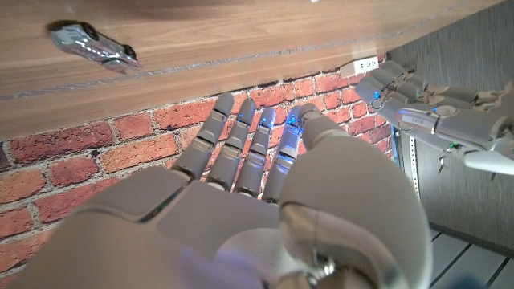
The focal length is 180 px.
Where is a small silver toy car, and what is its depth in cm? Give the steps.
Position in the image: (91, 46)
Edge pixels: (88, 59), (99, 32)
Size in pixels = √((99 - 88)² + (59 - 32)²) = 29 px
Actual size ≈ 2.5 cm
Depth = focal length · actual size / size in pixels = 180 · 2.5 / 29 = 15.5 cm
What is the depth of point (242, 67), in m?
0.378
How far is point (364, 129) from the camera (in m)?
0.846
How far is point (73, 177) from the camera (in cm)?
45.1
